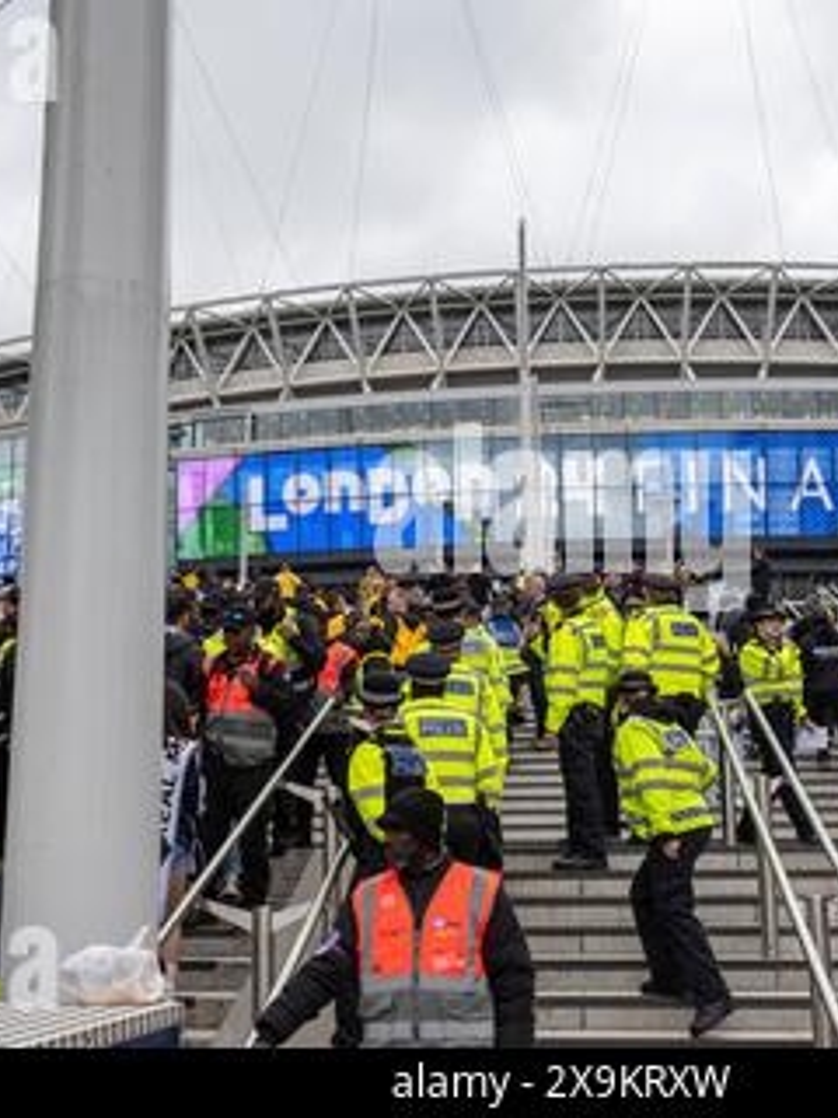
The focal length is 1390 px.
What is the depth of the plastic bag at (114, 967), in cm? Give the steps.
Opposite edges: (60, 980), (167, 980)
True size ≈ 24.8 cm
Size in the image = 167 - 60 = 107 px
Depth = focal length * true size / size in the image = 1390 * 24.8 / 107 = 322.2 cm
